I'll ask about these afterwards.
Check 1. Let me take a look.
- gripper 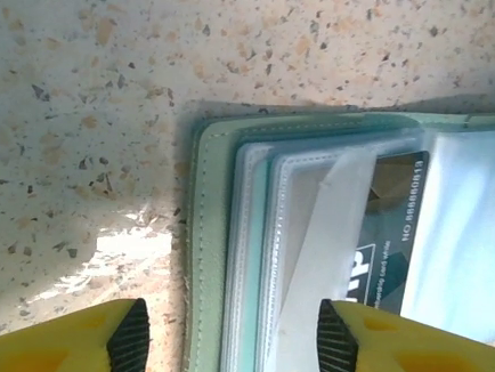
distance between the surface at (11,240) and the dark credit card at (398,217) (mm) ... 110
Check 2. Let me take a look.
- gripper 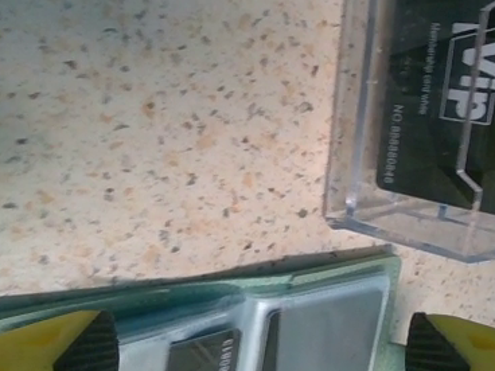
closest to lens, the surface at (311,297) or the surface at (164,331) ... surface at (164,331)
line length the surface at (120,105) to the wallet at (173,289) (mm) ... 57
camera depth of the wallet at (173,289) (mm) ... 157
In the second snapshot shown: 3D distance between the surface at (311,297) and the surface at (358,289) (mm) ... 23
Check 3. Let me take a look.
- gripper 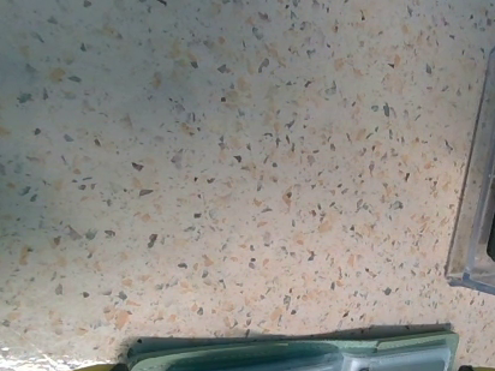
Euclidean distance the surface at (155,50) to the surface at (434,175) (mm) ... 124
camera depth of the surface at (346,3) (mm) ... 157
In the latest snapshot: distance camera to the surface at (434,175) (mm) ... 192
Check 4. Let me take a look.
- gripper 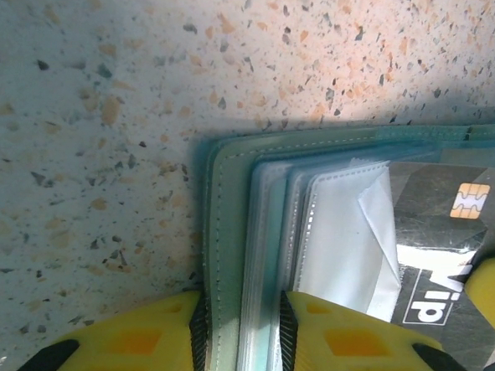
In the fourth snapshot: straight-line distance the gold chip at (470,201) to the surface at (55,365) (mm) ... 109
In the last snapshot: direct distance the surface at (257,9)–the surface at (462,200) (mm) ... 78
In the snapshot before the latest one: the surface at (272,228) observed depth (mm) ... 157
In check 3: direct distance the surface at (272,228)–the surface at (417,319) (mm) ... 93
